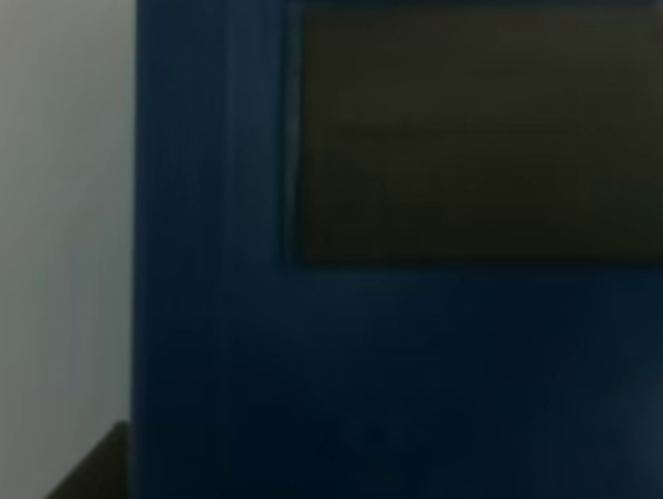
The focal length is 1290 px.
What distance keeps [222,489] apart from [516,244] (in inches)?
1.15

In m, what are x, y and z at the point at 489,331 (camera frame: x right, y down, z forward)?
(0.012, 0.006, 0.099)

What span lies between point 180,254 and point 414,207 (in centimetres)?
1.8

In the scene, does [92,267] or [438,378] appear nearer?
[438,378]

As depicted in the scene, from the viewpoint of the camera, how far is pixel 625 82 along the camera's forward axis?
98 mm

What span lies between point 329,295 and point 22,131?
0.233 ft

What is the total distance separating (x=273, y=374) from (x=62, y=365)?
0.064 m

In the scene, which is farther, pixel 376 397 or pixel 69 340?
pixel 69 340

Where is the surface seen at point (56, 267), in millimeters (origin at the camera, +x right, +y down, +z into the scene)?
(-32, 2, 158)

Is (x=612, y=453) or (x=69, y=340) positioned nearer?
(x=612, y=453)

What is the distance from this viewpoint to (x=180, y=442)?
10.1 centimetres

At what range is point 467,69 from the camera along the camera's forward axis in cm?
9.8

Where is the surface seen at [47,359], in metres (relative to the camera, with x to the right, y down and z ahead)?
(-0.033, 0.013, 0.158)

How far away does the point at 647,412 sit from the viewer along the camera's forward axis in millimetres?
99

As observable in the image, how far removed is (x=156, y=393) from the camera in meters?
0.101

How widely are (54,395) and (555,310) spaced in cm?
7.8

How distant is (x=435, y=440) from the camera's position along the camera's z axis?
0.100m

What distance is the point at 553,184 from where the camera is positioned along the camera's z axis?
0.322 feet

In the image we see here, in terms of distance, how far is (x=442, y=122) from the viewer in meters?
0.098

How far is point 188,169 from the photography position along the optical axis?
0.100m
